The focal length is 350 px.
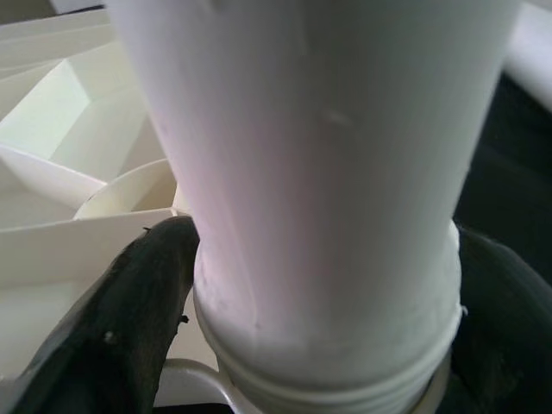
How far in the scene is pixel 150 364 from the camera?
0.205ft

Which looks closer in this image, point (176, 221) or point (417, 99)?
point (417, 99)

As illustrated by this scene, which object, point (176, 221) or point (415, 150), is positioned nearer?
point (415, 150)

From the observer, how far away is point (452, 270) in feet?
0.206

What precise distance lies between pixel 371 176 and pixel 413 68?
16 millimetres

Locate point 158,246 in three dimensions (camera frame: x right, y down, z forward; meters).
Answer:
(-0.025, 0.009, 0.074)

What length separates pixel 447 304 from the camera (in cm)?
6.2

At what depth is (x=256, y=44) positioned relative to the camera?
4.4 cm

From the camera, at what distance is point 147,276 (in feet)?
0.216

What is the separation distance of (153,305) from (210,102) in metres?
0.039

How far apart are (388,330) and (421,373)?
11 millimetres

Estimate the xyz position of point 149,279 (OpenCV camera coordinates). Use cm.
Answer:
(-2.4, 1.5, 6.6)

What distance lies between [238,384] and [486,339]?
0.045 meters

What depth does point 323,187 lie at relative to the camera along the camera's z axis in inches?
2.01

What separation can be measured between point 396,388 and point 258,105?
0.050 metres

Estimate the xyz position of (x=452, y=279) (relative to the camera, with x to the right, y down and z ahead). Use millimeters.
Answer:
(32, 14, 63)

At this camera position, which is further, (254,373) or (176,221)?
(176,221)

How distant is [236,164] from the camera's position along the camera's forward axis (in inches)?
2.09

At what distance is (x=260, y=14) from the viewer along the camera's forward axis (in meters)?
0.043

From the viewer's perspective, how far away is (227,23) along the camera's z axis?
0.044 m
